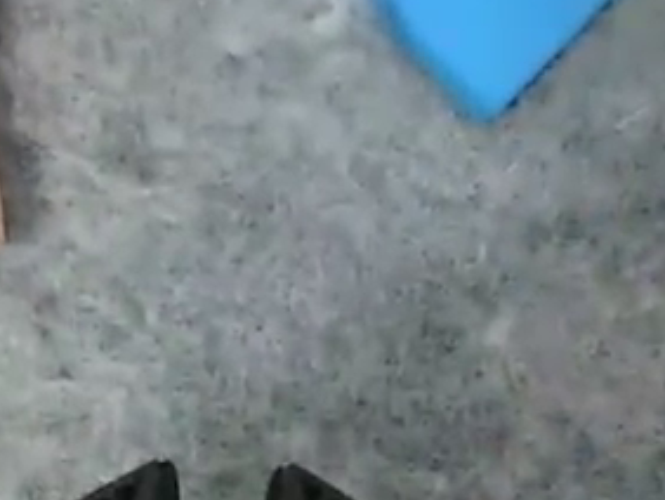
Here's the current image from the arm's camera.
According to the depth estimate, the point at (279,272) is 15 centimetres from the camera.
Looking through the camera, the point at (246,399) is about 15 centimetres away.
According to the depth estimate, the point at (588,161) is 16 centimetres from the camera.
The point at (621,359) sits 16 centimetres from the camera.
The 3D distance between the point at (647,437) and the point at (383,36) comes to 7 centimetres.
